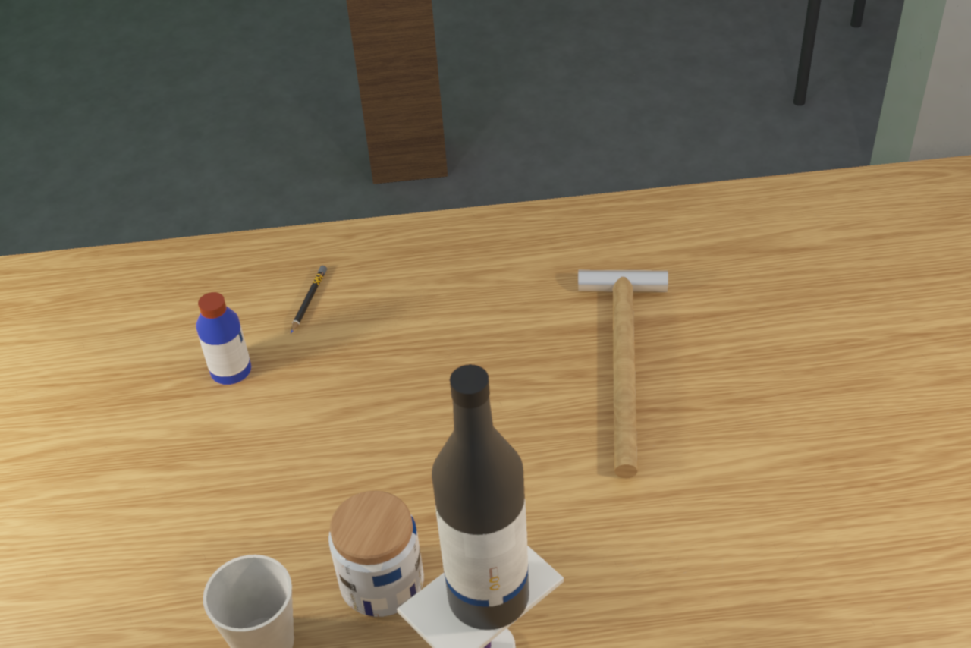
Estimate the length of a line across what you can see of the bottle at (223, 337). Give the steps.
Actual size: about 4.8 cm
Endpoints: (201, 344), (242, 332)
Size in pixels = sqrt((242 - 201)^2 + (344 - 332)^2) = 43 px
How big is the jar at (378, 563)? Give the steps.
Actual size: about 12.7 cm
Endpoints: (364, 492), (388, 614)
Size in pixels = sqrt((388 - 364)^2 + (614 - 492)^2) = 124 px
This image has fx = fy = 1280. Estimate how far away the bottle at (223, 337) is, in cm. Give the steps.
Distance from the camera = focal length * actual size / size in pixels = 1280 * 4.8 / 43 = 142.9 cm
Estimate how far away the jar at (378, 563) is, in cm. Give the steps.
Distance from the camera = focal length * actual size / size in pixels = 1280 * 12.7 / 124 = 131.1 cm
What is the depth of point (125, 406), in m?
1.513
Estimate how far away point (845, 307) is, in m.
1.566
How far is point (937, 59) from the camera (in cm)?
247.6
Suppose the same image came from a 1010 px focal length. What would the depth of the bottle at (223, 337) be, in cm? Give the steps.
Distance from the camera = focal length * actual size / size in pixels = 1010 * 4.8 / 43 = 112.7 cm
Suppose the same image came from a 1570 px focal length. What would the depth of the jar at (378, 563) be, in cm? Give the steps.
Distance from the camera = focal length * actual size / size in pixels = 1570 * 12.7 / 124 = 160.8 cm
